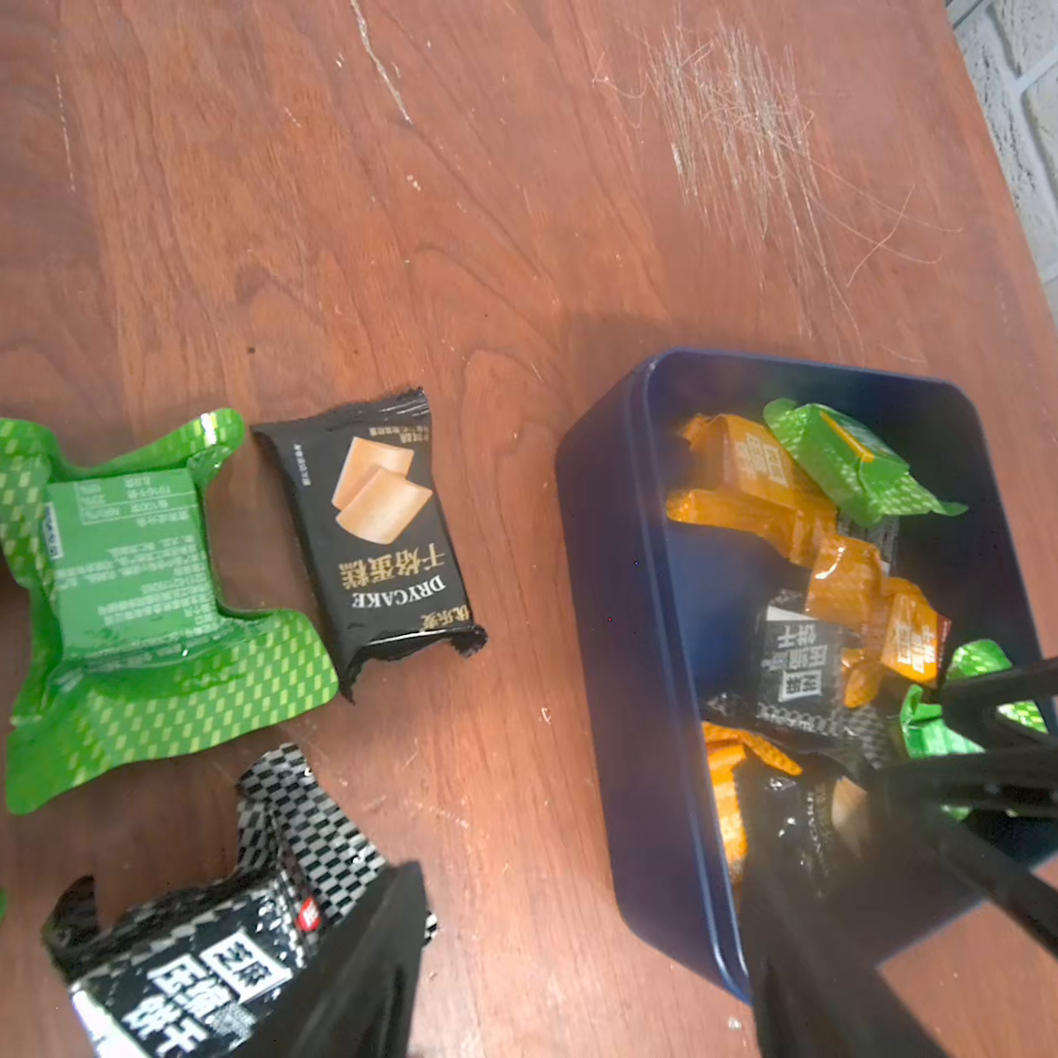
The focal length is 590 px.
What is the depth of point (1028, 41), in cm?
50.9
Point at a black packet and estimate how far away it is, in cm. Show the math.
Pixel: (386, 578)
Edges: (338, 407), (416, 650)
Apparent size = sqrt((416 - 338)**2 + (650 - 407)**2) = 255 px
Real size ~ 7.6 cm
Depth = focal length * real size / apparent size = 590 * 7.6 / 255 = 17.6 cm
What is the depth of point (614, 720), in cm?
19.9
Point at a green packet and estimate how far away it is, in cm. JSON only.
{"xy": [163, 674], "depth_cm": 14.6}
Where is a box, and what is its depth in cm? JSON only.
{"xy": [622, 446], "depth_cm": 18.9}
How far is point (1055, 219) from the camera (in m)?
0.512
